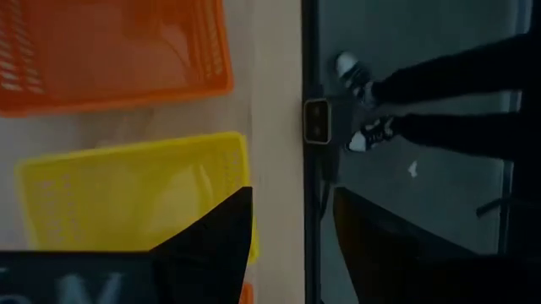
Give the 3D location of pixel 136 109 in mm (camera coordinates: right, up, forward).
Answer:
(-119, 40, 240)

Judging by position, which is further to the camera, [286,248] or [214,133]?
[286,248]

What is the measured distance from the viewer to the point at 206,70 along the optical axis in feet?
0.798

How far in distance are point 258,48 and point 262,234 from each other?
0.192m

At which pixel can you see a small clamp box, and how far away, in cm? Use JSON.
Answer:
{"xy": [315, 121], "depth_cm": 26.6}

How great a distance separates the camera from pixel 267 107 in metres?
0.282

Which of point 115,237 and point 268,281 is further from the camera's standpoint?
point 268,281

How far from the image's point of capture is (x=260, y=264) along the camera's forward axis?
11.64 inches

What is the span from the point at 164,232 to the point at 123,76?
144 mm

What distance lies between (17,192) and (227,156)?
0.550 feet

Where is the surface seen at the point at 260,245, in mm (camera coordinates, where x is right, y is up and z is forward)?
(-12, -97, 294)

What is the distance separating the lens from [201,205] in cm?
26.6

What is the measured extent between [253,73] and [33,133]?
0.192 m

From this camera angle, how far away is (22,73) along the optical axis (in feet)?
0.628

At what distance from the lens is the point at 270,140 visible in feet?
0.938

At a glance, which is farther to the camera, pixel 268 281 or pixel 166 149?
pixel 268 281

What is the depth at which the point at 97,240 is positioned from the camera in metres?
0.236

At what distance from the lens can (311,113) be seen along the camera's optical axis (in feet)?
0.894

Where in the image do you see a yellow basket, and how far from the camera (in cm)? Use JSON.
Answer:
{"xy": [127, 198], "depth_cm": 24.3}
